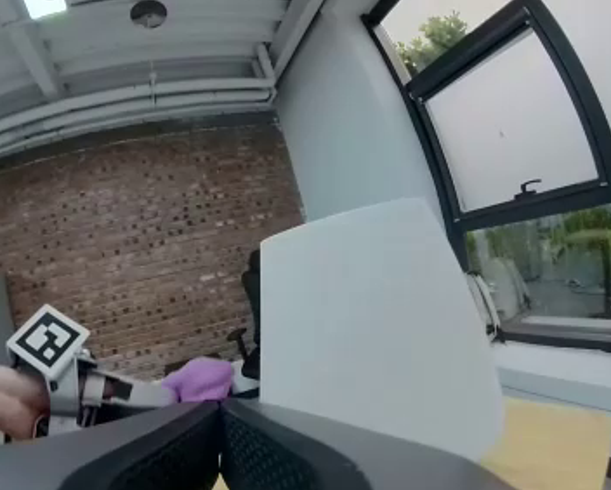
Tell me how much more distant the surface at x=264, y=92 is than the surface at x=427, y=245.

1.97 m

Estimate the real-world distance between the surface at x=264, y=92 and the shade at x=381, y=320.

2.45 m

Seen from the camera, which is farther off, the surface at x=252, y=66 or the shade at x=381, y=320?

the surface at x=252, y=66

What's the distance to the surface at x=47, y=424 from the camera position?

0.13 m

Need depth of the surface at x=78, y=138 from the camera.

1.61 m

